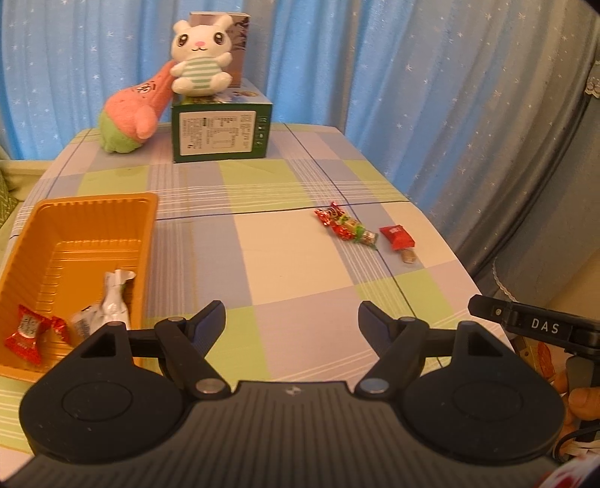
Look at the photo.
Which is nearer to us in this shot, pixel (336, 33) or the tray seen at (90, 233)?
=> the tray seen at (90, 233)
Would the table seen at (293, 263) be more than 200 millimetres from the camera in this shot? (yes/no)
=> yes
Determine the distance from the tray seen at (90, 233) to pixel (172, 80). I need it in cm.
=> 40.1 centimetres
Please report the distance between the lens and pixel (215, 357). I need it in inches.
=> 11.0 inches
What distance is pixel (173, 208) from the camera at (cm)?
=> 43.6 centimetres
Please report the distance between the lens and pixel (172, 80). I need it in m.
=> 0.529 metres
